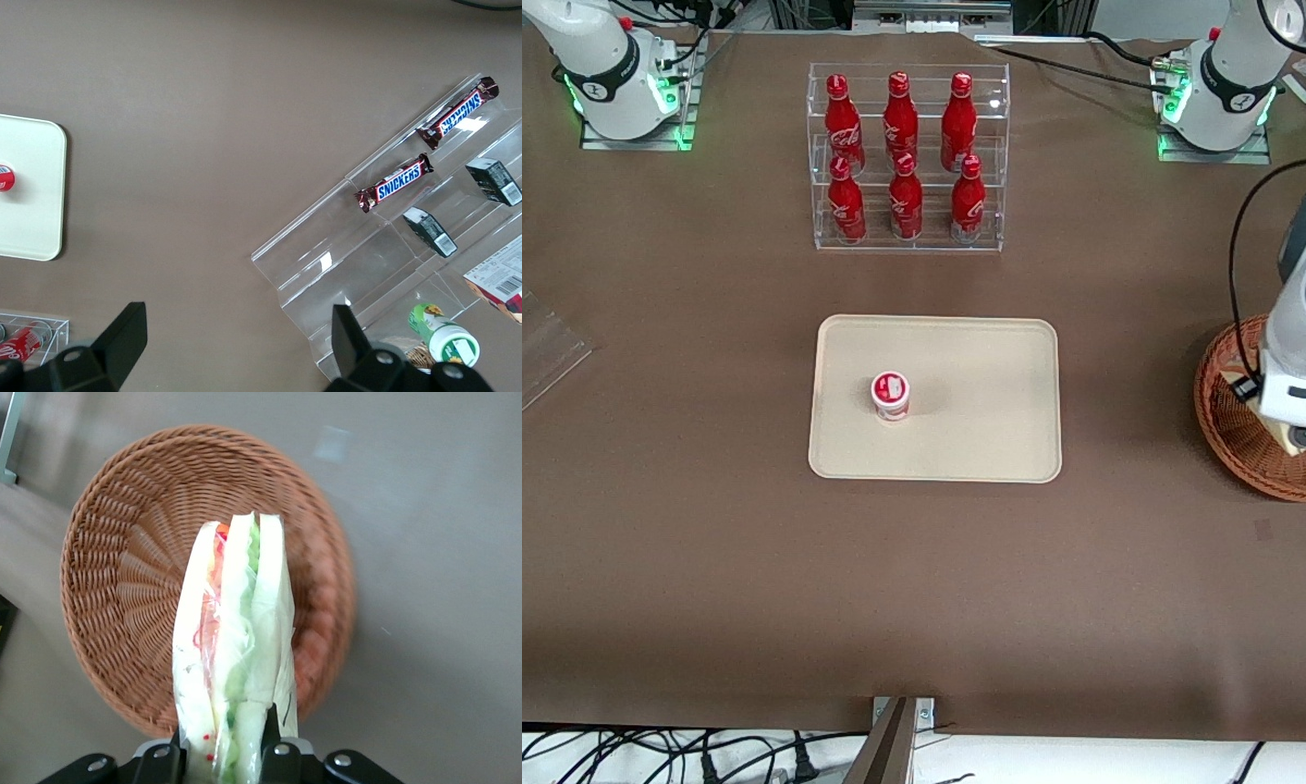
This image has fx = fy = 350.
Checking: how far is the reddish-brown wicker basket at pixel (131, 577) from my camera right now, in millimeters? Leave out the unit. 382
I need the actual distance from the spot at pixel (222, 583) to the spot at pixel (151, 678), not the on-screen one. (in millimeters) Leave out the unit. 283
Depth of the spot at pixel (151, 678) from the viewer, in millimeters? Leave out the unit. 382
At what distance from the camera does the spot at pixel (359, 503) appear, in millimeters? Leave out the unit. 323
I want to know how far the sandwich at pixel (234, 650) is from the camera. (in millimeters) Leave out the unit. 128
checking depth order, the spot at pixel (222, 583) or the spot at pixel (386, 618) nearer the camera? spot at pixel (222, 583)
